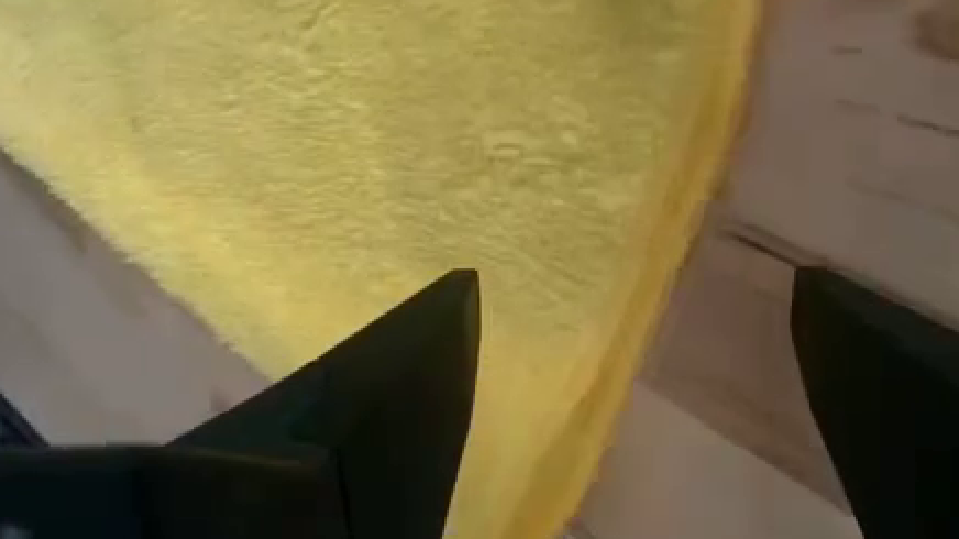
1. Tell me how far the end effector's fingertips are from the yellow towel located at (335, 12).
approx 9.7cm
